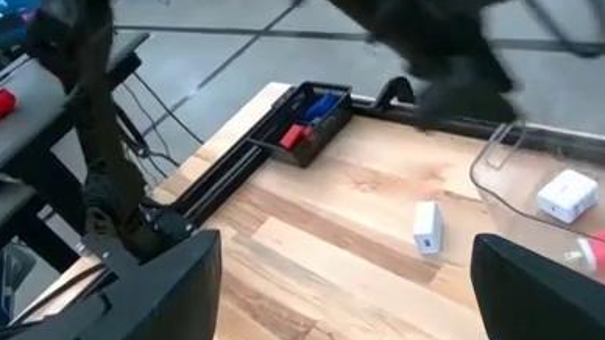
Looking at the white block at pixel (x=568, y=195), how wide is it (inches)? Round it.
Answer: 2 inches
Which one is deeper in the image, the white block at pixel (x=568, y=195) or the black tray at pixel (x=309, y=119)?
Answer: The black tray
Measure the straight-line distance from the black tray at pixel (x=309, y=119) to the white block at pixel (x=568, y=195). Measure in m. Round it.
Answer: 0.41 meters
